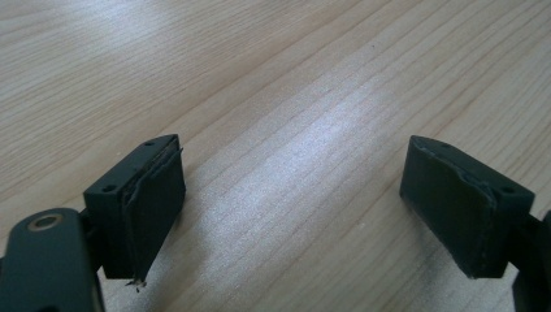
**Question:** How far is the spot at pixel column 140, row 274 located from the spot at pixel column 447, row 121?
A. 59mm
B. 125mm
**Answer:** B.

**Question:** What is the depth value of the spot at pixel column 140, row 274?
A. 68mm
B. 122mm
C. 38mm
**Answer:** A.

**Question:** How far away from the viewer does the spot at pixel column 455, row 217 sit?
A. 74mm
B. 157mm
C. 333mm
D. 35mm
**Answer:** A.

